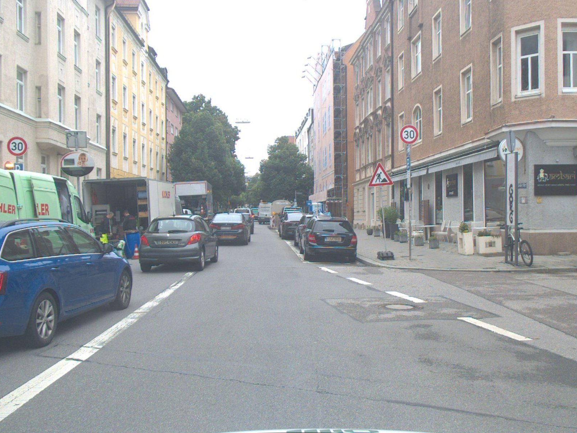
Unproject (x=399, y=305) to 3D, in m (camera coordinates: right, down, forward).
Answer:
(1.87, 1.42, 9.73)

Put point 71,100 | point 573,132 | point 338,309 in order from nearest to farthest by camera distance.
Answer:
1. point 338,309
2. point 573,132
3. point 71,100

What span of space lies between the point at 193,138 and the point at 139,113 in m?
11.4

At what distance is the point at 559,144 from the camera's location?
700 inches

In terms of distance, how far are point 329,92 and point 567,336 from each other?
51.2 m

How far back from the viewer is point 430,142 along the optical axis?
2828cm

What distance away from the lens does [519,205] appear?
18649mm

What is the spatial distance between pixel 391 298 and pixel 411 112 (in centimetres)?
2301

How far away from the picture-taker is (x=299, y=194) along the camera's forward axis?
3135 inches

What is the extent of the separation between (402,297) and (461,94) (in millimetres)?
15247

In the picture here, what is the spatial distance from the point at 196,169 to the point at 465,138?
1664 inches

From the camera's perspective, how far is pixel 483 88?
21.4 meters

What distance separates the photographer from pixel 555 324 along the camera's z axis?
8020 millimetres

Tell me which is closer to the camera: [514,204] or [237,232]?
[514,204]

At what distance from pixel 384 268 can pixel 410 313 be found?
7753 millimetres

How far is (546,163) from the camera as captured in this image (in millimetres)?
17849

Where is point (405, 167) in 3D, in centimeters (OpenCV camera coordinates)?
(660, -265, 3279)

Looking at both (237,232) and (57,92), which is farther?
(57,92)

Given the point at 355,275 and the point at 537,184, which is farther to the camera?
the point at 537,184

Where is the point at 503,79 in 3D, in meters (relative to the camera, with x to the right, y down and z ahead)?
(6.90, -4.17, 18.47)

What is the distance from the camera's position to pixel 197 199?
48.3 m

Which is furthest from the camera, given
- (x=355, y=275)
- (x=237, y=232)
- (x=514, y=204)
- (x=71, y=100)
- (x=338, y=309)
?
(x=71, y=100)

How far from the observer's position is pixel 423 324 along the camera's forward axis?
8.13m
